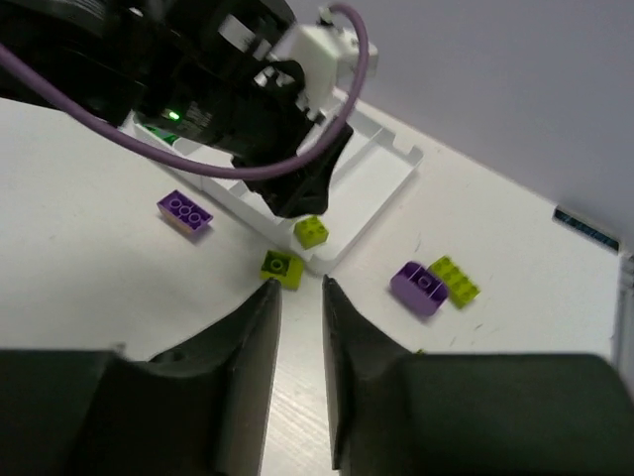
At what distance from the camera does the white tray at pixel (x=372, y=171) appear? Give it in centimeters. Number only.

59.1

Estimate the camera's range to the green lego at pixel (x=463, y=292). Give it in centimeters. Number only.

47.7

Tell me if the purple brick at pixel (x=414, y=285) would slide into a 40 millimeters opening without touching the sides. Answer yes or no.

no

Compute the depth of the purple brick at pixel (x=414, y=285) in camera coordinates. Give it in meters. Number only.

0.444

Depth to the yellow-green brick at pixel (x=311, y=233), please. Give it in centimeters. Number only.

48.4

